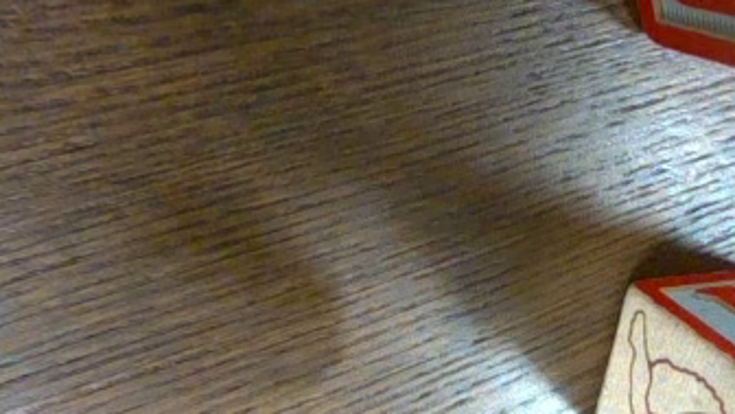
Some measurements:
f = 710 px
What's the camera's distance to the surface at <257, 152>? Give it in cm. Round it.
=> 9 centimeters
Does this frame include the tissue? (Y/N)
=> N
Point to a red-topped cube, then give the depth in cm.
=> <701, 397>, 10 centimeters
